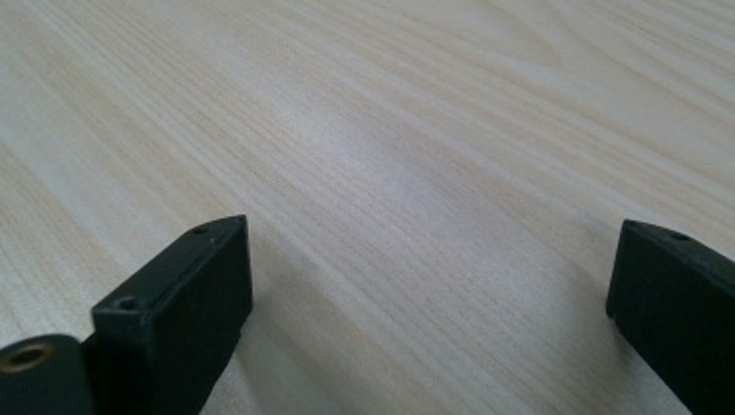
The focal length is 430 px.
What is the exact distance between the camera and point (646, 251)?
7.6cm

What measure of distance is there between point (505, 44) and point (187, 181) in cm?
10.9

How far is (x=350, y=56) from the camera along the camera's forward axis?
0.14 meters

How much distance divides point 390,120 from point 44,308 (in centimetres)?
10.0

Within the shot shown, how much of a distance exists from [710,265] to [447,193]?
0.06 m

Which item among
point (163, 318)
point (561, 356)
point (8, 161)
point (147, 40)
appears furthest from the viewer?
point (147, 40)

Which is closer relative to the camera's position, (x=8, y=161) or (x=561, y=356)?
(x=561, y=356)

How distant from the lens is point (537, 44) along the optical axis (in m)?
0.14

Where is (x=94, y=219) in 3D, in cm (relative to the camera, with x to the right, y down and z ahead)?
(-7.2, 0.3, 11.7)

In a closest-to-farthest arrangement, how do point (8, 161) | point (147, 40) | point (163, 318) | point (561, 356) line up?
point (163, 318) → point (561, 356) → point (8, 161) → point (147, 40)

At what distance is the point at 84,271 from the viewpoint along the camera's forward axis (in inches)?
4.34

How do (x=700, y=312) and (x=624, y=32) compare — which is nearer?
(x=700, y=312)

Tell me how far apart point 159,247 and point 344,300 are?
0.05 meters

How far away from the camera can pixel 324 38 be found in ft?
0.48

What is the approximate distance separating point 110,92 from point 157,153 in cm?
3.2

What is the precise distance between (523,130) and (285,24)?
8.8 cm

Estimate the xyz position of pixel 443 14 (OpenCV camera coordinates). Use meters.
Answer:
(0.027, -0.068, 0.150)

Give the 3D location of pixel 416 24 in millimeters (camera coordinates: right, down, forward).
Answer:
(17, -63, 148)

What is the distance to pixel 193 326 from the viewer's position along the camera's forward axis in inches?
2.63

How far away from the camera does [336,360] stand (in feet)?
0.32

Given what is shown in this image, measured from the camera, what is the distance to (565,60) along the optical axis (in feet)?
0.45

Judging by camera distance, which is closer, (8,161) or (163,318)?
(163,318)

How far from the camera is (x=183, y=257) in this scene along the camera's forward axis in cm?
7.0
